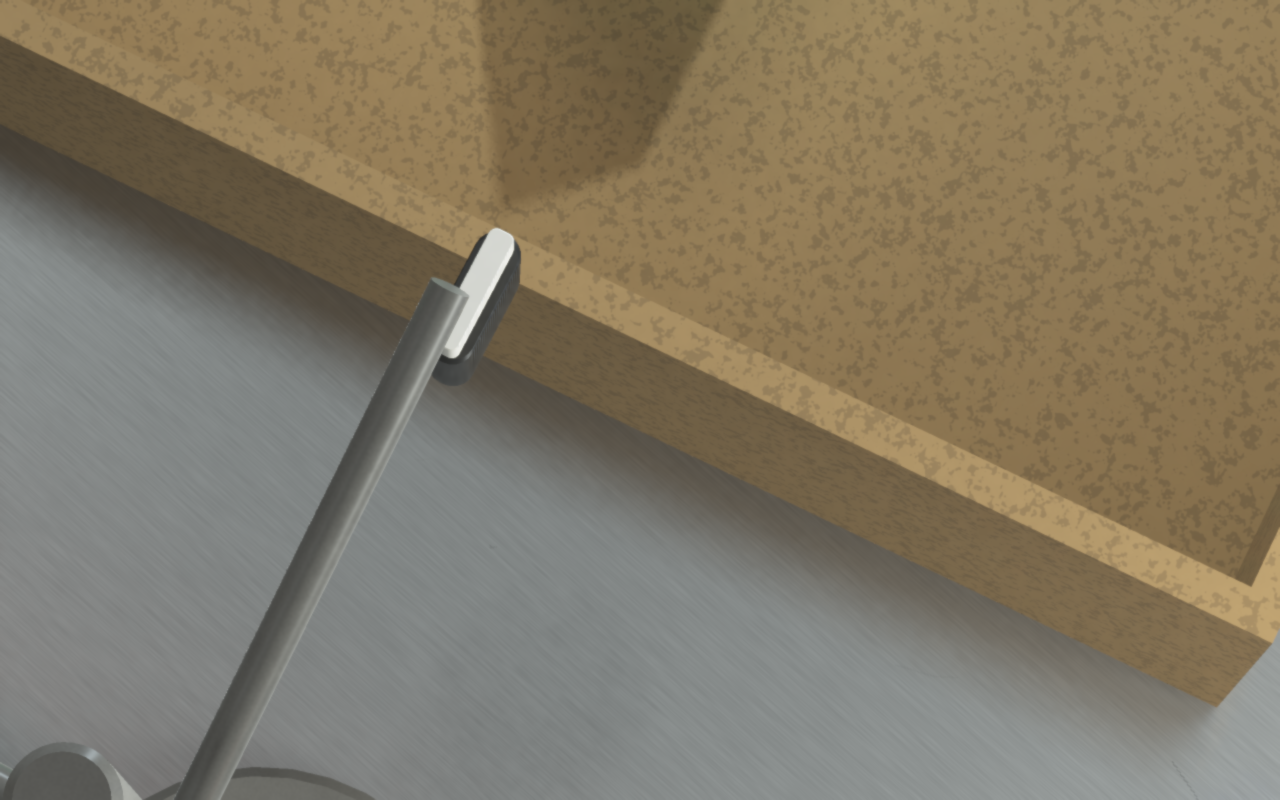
Question: Which is farther away in this picture, the plug at (x=482, y=306) or pixel (x=1030, y=123)?
Answer: Pixel (x=1030, y=123), it's more distant.

Question: what is distance of pixel (x=428, y=753) to the camera
Answer in feet. A rough figure will do.
Answer: Somewhere near 4 ft.

Question: How far is pixel (x=680, y=19) from where the picture was taken? Answer in feet. A rough figure will do.
Answer: Looks like 4 ft.

Question: is the camera less than 8 ft away from pixel (x=1085, y=691)
Write 1 for yes and 0 for no.
Answer: 1

Question: Work out how far pixel (x=629, y=772) is from the camera's viewpoint. Answer in feet. A rough figure will do.
Answer: Looks like 4 ft.

Question: Camera-to-pixel (x=1020, y=419) range? Answer in feet. A rough figure will do.
Answer: Somewhere near 4 ft.

